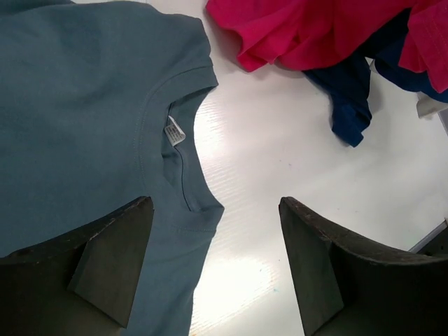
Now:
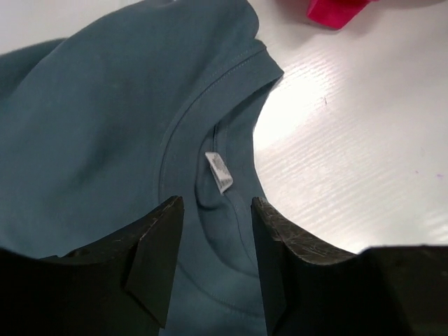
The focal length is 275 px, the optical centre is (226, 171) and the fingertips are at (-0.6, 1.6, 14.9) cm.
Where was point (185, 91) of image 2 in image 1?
[165, 70]
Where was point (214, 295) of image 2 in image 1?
[162, 210]
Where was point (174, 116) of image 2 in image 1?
[155, 84]
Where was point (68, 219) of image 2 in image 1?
[69, 126]
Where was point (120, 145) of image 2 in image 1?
[118, 88]
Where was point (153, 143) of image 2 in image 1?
[140, 96]
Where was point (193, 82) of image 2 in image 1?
[171, 67]
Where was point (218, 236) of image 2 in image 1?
[168, 174]
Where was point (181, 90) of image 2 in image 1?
[163, 69]
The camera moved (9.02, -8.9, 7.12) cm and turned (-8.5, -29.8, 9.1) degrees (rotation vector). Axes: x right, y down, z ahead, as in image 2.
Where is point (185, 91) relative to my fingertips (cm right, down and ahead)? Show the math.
Same point in image 1: (165, 70)
Lens distortion: small
Without the rotation = (165, 70) rotated by (8.5, 29.8, -9.1) degrees = (292, 19)
Disparity in x = 292 − 185 = 107 px
Pixels from centre = 292 − 226 = 66 px
Depth = (focal length × move right − pixels from centre × move ahead) / disparity = (275 × 9.02 − 66 × 7.12) / 107 = (2480.5 − 469.92) / 107 = 2010.58 / 107 = 18.8 cm
Right of the camera = (x − centre x) × depth / focal length = (185 − 226) × 18.8 / 275 = -2.8 cm
Down from the camera = (y − centre y) × depth / focal length = (91 − 171) × 18.8 / 275 = -5.5 cm
From the fingertips = (right, down, depth) − fingertips = (-2.8, -5.5, 18.8) − (-0.6, 1.6, 14.9) = (-2.2, -7.1, 3.9) cm
Would the fingertips close on that exact spot? no
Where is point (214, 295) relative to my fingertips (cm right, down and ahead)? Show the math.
Same point in image 1: (162, 210)
Lens distortion: small
Without the rotation = (162, 210) rotated by (8.5, 29.8, -9.1) degrees = (312, 167)
Disparity in y = 167 − 295 = -128 px
Pixels from centre = 167 − 171 = -4 px
Depth = (focal length × move down − pixels from centre × move ahead) / disparity = (275 × (-8.9) − (-4) × 7.12) / (-128) = (-2447.5 − (-28.48)) / (-128) = -2419.02 / (-128) = 18.9 cm
Right of the camera = (x − centre x) × depth / focal length = (214 − 226) × 18.9 / 275 = -0.8 cm
Down from the camera = (y − centre y) × depth / focal length = (295 − 171) × 18.9 / 275 = 8.5 cm
From the fingertips = (right, down, depth) − fingertips = (-0.8, 8.5, 18.9) − (-0.6, 1.6, 14.9) = (-0.2, 6.9, 4.0) cm
Would the fingertips close on that exact spot? no
